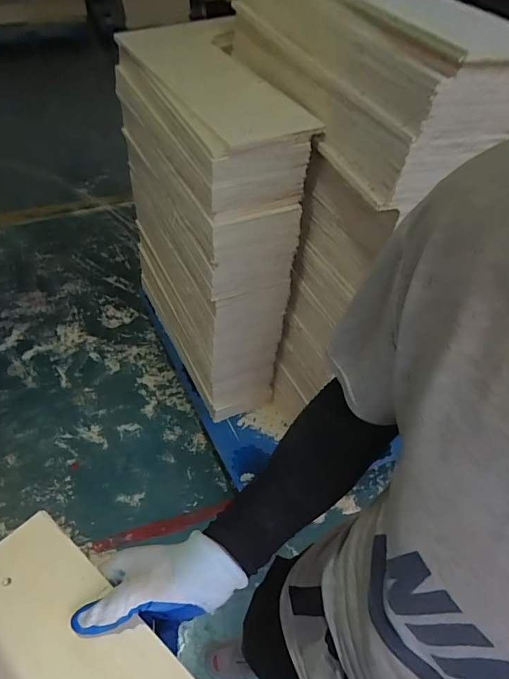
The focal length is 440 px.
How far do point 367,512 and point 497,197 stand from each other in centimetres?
31.7

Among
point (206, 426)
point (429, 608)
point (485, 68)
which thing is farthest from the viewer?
point (206, 426)

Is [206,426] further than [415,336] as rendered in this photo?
Yes

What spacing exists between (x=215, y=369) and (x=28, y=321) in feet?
3.84

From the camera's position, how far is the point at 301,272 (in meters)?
1.23

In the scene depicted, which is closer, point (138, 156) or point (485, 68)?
point (485, 68)

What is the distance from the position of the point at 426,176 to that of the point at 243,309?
20.39 inches

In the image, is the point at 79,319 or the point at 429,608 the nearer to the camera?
the point at 429,608

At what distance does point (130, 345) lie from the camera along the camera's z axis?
6.405 ft

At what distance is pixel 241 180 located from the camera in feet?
3.30

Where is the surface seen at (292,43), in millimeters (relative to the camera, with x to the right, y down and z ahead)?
(70, -632, 1126)

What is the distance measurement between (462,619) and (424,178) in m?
0.78

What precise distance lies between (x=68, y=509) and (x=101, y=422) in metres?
0.37

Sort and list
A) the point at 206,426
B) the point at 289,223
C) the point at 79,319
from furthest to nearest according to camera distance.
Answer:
the point at 79,319
the point at 206,426
the point at 289,223

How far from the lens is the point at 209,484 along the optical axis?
150.0 centimetres

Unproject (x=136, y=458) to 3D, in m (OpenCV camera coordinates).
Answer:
(-0.441, 0.442, 1.543)

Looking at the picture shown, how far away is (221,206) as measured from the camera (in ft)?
3.34

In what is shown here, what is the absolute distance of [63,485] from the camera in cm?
145.6

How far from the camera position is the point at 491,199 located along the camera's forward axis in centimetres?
23.2

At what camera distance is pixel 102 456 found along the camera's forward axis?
1.56 m

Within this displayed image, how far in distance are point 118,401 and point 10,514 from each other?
0.58 meters

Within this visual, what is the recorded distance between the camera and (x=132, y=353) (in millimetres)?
1917

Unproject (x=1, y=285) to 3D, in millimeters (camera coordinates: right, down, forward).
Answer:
(-1315, -269, 2236)
